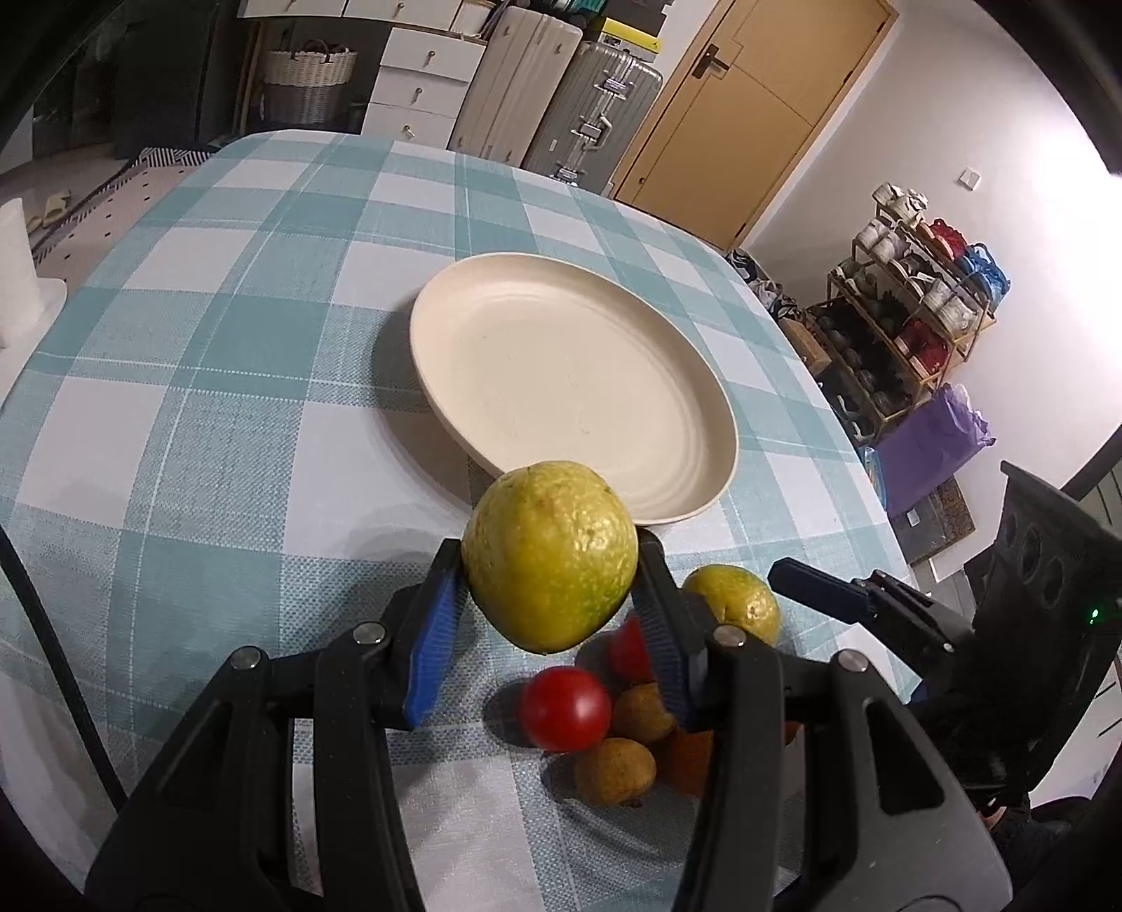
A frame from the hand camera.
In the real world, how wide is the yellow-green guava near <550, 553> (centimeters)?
4.5 cm
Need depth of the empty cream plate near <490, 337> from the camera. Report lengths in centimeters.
23.9 cm
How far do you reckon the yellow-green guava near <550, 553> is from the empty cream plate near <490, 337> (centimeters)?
17.0 cm
